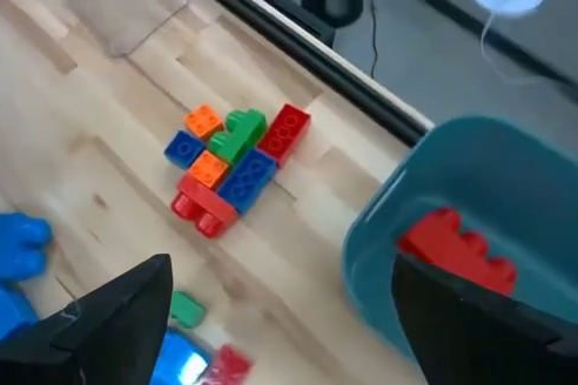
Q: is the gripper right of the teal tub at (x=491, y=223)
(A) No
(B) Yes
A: A
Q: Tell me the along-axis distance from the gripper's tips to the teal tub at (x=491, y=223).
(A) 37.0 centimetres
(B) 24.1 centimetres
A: B
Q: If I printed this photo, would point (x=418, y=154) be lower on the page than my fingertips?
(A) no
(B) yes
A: A
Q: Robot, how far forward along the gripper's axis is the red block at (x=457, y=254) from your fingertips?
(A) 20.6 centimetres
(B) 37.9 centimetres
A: A
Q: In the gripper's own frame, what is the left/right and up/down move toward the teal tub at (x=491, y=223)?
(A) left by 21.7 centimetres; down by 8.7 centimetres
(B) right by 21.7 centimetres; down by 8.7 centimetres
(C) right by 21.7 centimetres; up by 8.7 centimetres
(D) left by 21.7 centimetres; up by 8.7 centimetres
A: B
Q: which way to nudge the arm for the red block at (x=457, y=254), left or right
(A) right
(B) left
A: A
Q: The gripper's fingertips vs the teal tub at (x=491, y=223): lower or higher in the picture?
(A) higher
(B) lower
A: B
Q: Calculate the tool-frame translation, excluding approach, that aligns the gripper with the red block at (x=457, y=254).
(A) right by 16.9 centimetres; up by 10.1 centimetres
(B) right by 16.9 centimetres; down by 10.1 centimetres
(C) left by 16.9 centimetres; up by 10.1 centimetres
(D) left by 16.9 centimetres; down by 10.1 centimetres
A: B
